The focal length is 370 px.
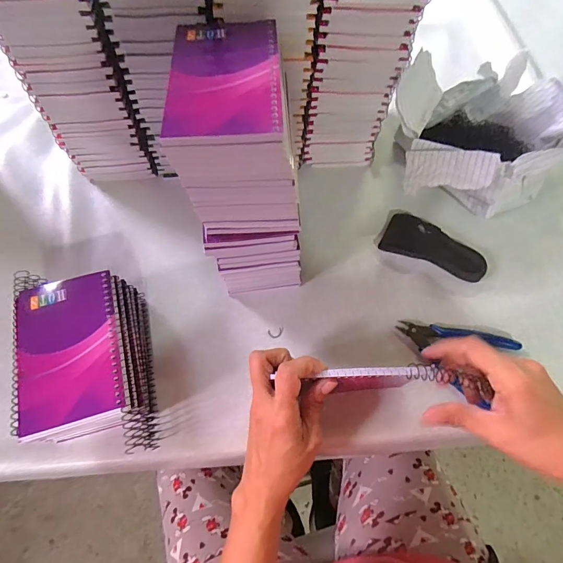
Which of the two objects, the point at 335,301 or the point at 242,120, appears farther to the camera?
the point at 335,301

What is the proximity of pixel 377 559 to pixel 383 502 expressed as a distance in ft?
0.202

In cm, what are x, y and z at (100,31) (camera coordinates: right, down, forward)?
(-16.0, -22.2, 32.9)

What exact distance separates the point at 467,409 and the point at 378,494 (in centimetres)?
26.6

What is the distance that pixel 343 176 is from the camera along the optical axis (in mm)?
500

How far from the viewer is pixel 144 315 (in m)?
0.401

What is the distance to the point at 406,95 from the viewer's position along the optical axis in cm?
40.1

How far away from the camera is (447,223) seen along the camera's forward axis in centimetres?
46.6

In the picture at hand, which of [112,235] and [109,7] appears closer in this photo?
[109,7]

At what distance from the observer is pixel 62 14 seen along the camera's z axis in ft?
1.022

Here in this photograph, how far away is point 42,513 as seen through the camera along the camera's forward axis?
0.957 m

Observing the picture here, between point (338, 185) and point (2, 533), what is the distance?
1183mm

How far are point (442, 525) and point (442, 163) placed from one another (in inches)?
16.66

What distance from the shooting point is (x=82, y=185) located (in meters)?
0.484

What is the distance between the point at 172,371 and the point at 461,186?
35.6cm

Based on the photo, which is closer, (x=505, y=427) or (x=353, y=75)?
(x=505, y=427)

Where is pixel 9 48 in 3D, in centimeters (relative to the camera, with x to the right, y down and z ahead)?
(-24.2, -20.7, 33.0)

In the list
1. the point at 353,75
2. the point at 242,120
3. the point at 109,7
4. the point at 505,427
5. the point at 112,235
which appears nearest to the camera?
the point at 242,120

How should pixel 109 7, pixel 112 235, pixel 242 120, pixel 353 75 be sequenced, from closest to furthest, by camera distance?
1. pixel 242 120
2. pixel 109 7
3. pixel 353 75
4. pixel 112 235

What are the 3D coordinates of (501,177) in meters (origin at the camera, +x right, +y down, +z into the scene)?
(0.234, -0.111, 0.396)

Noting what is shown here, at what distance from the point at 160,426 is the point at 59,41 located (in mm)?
361

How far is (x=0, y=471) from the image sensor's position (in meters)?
0.337

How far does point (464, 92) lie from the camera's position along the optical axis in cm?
46.0
